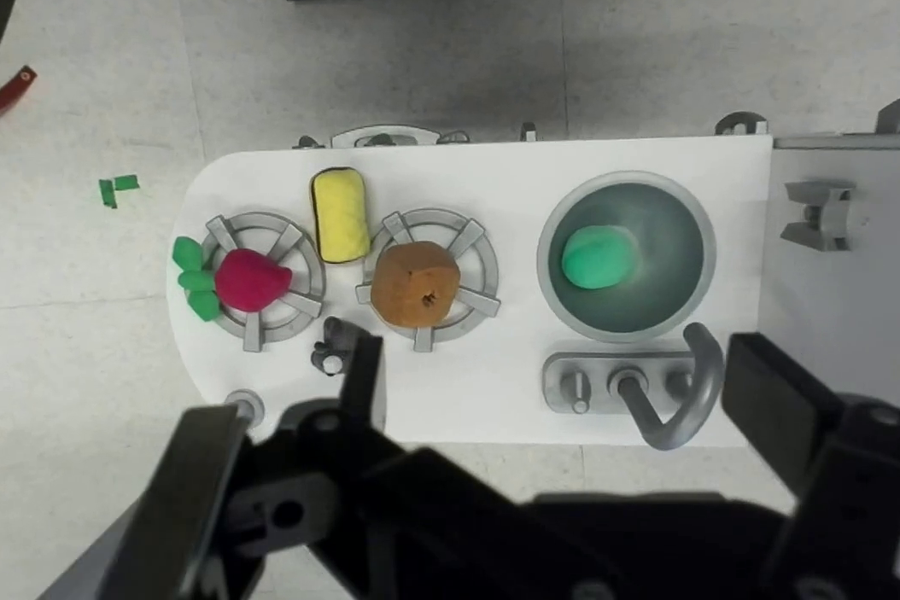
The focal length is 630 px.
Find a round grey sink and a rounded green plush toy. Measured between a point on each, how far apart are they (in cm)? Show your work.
Round grey sink: at (673, 264), depth ≈ 59.7 cm
Rounded green plush toy: at (598, 256), depth ≈ 59.3 cm
Difference in the image plane ≈ 7.3 cm
Depth difference = 59.7 - 59.3 = 0.4 cm
Distance = sqrt(difference in the image plane^2 + depth difference^2) = sqrt(7.3^2 + 0.4^2) = 7.3 cm
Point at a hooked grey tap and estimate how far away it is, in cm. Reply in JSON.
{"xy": [701, 407], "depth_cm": 39.0}
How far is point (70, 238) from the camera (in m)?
1.145
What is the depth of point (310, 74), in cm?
104.7
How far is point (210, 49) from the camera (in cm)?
105.0
